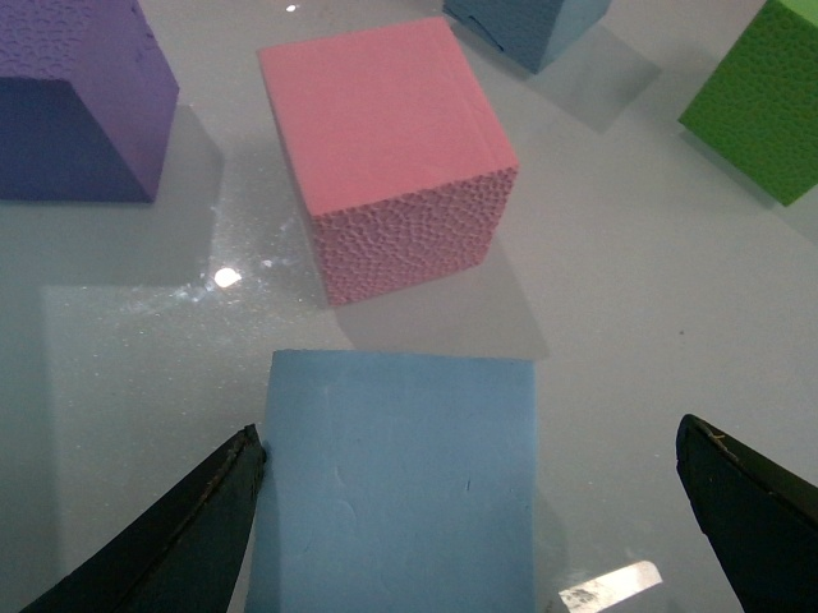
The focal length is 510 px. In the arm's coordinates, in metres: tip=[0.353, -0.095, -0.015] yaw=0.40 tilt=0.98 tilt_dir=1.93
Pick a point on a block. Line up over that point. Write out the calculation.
Block: at (399, 147)
Going straight down, the gripper lands at: (448, 427)
Gap right in the image ≈ -0.012 m
Gap up in the image ≈ 0.075 m
Image right, in the arm's axes = (cos(yaw), sin(yaw)) = (cos(0.40), sin(0.40)) = (0.921, 0.389)
Image up, in the arm's axes = (-sin(yaw), cos(yaw)) = (-0.389, 0.921)
Move = gap right × image right + gap up × image up = -0.012 × (0.921, 0.389) + 0.075 × (-0.389, 0.921) = (-0.040, 0.064) m
Target = tip + move = (0.353, -0.095) + (-0.040, 0.064) = (0.313, -0.031) m
Distance to move = √((-0.040)² + 0.064²) = 0.075 m
Lined up before moving (within 0.02 m)? 0.075 ≥ 0.02, so no
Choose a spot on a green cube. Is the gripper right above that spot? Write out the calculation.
Green cube: at (754, 111)
Going straight down, the gripper lands at: (448, 427)
Gap right in the image ≈ 0.132 m
Gap up in the image ≈ 0.137 m
Image right, in the arm's axes = (cos(yaw), sin(yaw)) = (cos(0.40), sin(0.40)) = (0.921, 0.389)
Image up, in the arm's axes = (-sin(yaw), cos(yaw)) = (-0.389, 0.921)
Move = gap right × image right + gap up × image up = 0.132 × (0.921, 0.389) + 0.137 × (-0.389, 0.921) = (0.068, 0.178) m
Target = tip + move = (0.353, -0.095) + (0.068, 0.178) = (0.421, 0.083) m
Distance to move = √(0.068² + 0.178²) = 0.191 m
Lined up (within 0.02 m)? 0.191 ≥ 0.02, so no
